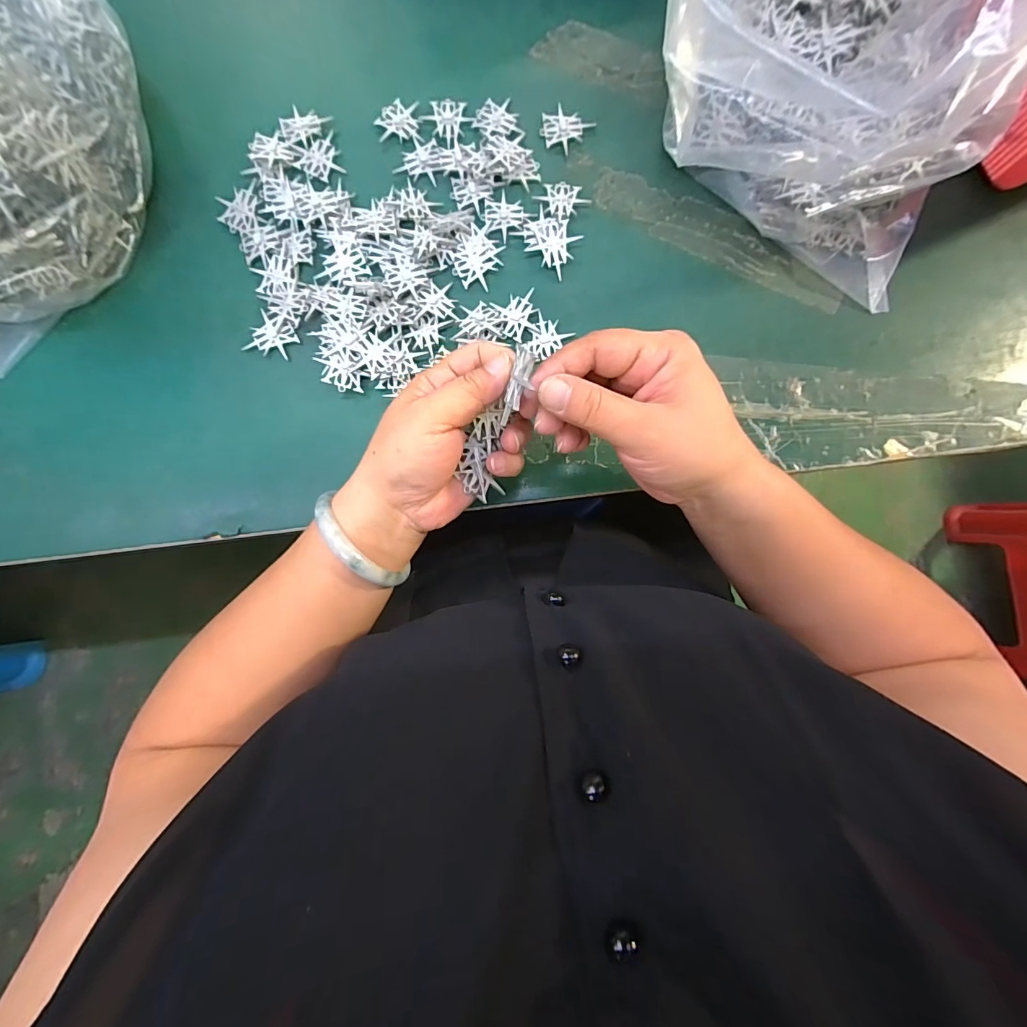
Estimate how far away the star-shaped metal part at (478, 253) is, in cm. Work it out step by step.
Endpoints: (488, 237), (462, 284)
Physical span ~ 3.9 cm
Span in the image = sqrt((488 - 462)**2 + (284 - 237)**2) = 54 px
Focal length ~ 450 px
Distance = focal length * physical span / span in the image = 450 * 3.9 / 54 = 32.5 cm
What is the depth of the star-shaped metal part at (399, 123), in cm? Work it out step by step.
Endpoints: (373, 122), (418, 122)
Physical span ~ 3.5 cm
Span in the image = 418 - 373 = 45 px
Distance = focal length * physical span / span in the image = 450 * 3.5 / 45 = 35.0 cm
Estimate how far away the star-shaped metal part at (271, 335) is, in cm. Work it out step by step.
Endpoints: (251, 332), (299, 342)
Physical span ~ 3.6 cm
Span in the image = sqrt((299 - 251)**2 + (342 - 332)**2) = 49 px
Distance = focal length * physical span / span in the image = 450 * 3.6 / 49 = 33.1 cm
